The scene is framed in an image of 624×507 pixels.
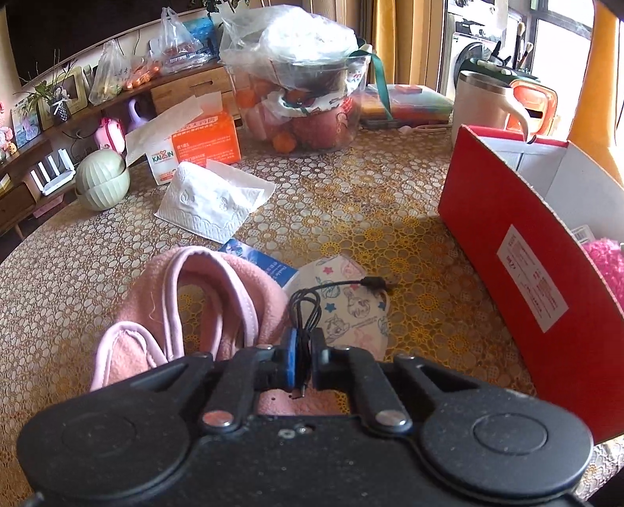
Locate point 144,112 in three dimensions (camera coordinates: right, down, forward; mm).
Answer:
(-809, -698, 1147)

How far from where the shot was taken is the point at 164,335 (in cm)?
14.1

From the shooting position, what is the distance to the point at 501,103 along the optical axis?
11.80 inches

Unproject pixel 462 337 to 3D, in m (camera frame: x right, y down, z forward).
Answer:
(0.116, 0.063, 0.198)

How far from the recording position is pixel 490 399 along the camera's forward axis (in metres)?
0.059

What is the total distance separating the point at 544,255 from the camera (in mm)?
146

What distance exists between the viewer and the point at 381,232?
0.917 ft

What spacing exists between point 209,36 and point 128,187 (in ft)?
4.608

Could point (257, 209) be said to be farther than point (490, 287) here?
Yes

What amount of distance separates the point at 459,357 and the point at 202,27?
1.746 meters

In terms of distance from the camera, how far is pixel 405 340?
20.1cm

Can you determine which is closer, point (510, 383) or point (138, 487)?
point (138, 487)

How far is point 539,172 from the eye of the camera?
0.878 feet

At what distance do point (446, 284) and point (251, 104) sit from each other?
0.325 meters

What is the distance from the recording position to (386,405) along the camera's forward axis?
0.062m

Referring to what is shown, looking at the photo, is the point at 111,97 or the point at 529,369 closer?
the point at 529,369

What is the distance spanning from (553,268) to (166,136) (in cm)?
41.2

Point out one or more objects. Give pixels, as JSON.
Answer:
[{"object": "pink fleece slipper", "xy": [200, 308]}]
